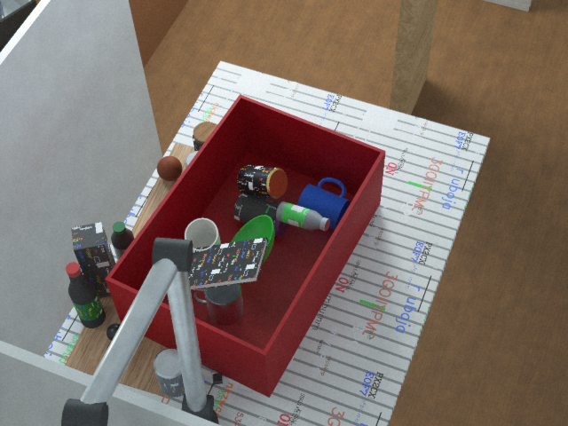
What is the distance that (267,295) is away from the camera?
224.4cm

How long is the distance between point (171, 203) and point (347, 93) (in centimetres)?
166.0

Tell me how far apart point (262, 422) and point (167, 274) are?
0.648 m

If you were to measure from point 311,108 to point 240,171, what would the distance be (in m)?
0.400

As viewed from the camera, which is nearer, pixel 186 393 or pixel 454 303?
pixel 186 393

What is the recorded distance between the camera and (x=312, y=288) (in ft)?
6.804

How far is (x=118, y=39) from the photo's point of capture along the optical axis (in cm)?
267.1

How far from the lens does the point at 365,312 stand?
2.218 metres

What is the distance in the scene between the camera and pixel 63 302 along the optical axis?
285.7cm

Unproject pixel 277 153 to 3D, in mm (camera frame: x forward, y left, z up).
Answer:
(2431, 17, 155)

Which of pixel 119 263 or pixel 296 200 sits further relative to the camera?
pixel 296 200

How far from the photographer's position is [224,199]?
240.9 cm

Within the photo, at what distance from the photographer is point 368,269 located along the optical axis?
2.285 m

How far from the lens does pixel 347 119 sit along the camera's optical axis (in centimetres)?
255.6

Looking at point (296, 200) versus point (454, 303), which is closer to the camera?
point (296, 200)

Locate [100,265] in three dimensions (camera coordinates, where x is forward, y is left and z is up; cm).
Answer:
(214.1, 42.3, -12.2)

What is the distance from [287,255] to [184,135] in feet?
1.589
